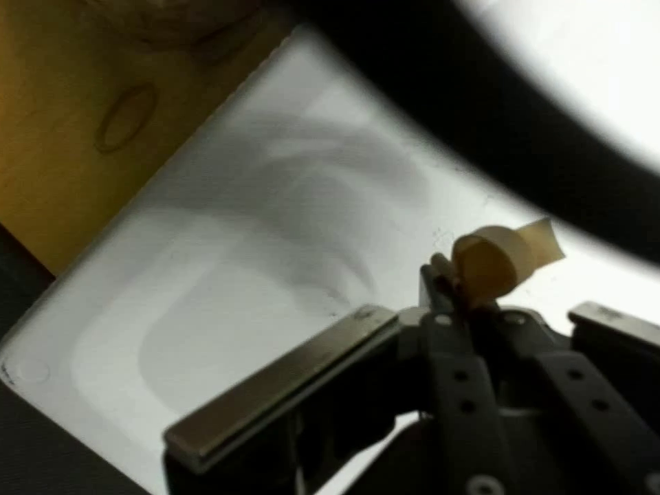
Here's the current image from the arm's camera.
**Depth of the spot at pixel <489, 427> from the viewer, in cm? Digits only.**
8.0

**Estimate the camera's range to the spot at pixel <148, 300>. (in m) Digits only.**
0.240

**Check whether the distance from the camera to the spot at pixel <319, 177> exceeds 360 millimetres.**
No.

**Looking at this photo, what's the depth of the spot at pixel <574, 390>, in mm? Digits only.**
89

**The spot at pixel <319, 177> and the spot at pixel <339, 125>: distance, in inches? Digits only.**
0.9

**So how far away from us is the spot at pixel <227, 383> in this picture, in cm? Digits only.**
25.6

